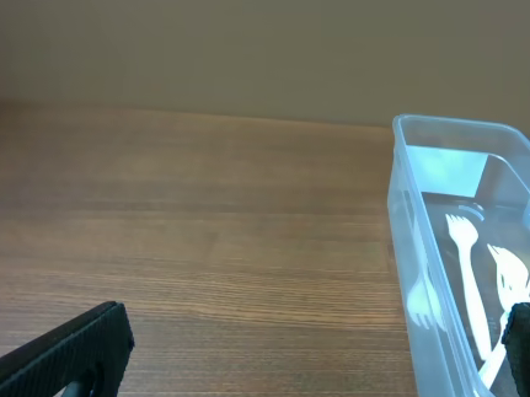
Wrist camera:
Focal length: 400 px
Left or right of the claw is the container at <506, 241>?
right
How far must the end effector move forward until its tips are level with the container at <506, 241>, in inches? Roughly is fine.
10 inches
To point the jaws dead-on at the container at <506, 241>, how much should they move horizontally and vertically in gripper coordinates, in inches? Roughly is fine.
7 inches right and 6 inches down
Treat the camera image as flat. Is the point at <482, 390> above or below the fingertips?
below
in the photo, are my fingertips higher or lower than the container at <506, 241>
lower
